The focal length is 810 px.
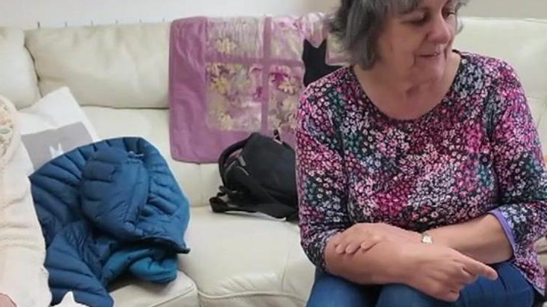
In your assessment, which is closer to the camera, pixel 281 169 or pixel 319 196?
pixel 319 196

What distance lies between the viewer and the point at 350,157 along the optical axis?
1481mm

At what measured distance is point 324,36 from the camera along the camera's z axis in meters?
2.48

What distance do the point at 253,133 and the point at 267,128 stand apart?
6 cm

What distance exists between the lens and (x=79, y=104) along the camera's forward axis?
8.10 ft

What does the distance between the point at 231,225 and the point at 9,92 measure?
0.72 meters

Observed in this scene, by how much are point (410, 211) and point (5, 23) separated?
1738mm

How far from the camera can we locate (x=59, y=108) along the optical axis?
2.25 m

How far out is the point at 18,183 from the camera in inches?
65.8

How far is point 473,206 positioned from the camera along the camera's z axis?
144cm

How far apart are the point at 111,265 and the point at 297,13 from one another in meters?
1.77

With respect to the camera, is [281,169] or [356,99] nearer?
[356,99]

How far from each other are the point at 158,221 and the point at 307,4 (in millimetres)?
1713

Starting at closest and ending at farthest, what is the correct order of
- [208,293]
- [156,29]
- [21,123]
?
[208,293], [21,123], [156,29]

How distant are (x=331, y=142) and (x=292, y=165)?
80 centimetres

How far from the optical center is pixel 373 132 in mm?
1472

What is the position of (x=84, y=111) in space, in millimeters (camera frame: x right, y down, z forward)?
(-526, -118, 2454)

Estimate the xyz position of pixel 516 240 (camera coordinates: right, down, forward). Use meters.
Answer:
(0.44, 0.16, 1.42)

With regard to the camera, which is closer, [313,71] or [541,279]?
[541,279]

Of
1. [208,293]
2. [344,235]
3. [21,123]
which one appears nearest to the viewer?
[344,235]

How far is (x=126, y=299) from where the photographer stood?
174 cm

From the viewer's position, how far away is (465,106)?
1452 millimetres

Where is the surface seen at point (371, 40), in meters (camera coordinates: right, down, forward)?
(0.17, -0.20, 1.43)
